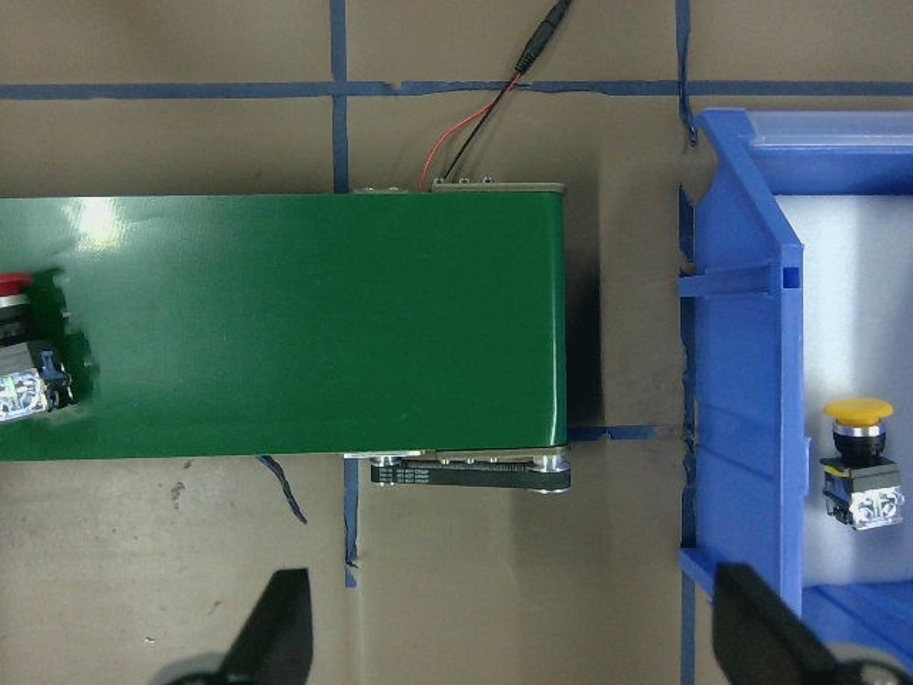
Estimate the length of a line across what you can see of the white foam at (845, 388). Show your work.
Actual size ~ 26.2 cm
Opposite edges: (845, 196), (845, 582)
Size in the image = 582 - 196 = 386 px
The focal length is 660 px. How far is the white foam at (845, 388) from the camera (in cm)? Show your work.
Depth = focal length * actual size / size in the image = 660 * 26.2 / 386 = 44.8 cm
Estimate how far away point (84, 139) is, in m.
0.440
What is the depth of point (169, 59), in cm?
44.0
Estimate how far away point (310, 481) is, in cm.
45.8
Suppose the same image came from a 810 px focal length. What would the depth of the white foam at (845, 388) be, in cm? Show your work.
Depth = focal length * actual size / size in the image = 810 * 26.2 / 386 = 55.0 cm
